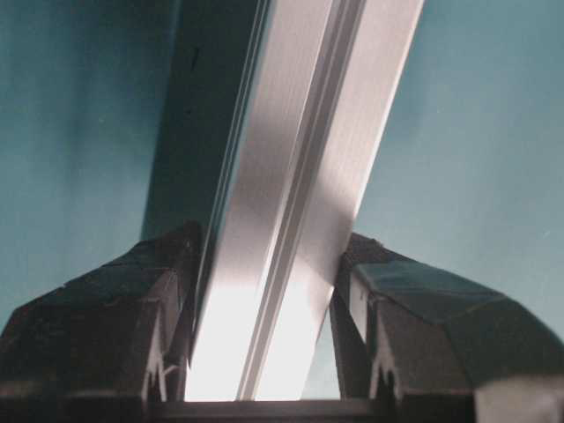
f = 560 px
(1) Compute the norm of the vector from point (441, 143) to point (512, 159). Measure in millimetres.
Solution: Approximately 26 millimetres.
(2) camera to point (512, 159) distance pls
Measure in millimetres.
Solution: Approximately 188 millimetres.
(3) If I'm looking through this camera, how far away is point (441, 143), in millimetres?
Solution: Approximately 185 millimetres.
